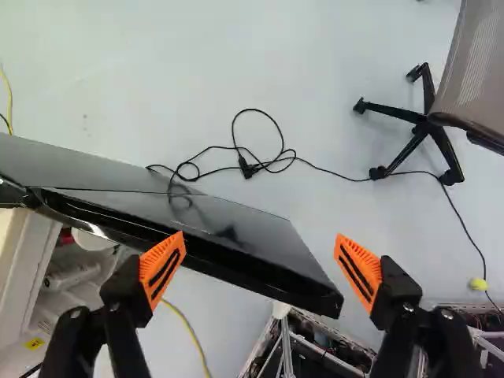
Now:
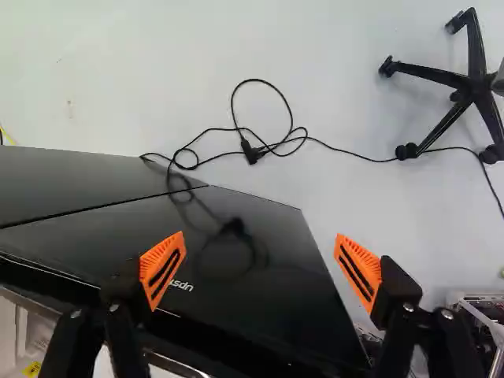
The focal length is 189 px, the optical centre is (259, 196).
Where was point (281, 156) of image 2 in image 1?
[273, 172]
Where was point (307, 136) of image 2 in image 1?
[296, 157]
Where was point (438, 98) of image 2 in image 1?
[401, 131]
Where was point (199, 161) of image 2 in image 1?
[200, 174]
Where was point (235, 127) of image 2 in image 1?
[234, 146]
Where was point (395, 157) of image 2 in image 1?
[369, 177]
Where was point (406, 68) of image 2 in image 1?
[375, 107]
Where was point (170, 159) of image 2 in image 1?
[173, 171]
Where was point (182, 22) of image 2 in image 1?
[195, 60]
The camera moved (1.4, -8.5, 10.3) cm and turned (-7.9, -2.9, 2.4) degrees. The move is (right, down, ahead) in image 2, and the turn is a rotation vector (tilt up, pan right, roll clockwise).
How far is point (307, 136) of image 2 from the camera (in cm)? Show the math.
Same point in image 1: (296, 157)
Lens distortion: small
With the camera's turn undone = (296, 157) rotated by (7.9, 2.9, -2.4) degrees = (305, 126)
Parallax in y = 126 - 136 = -10 px
Pixels from centre = 126 - 196 = -70 px
Depth = (focal length · move down - pixels from centre · move ahead) / parallax = (189 · (-8.5) - (-70) · 10.3) / (-10) = (-1606.5 - (-721)) / (-10) = -885.5 / (-10) = 88.5 cm
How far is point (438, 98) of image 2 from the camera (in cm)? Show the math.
Same point in image 1: (401, 131)
Lens distortion: too large to triangulate
Depth ≈ 81.1 cm
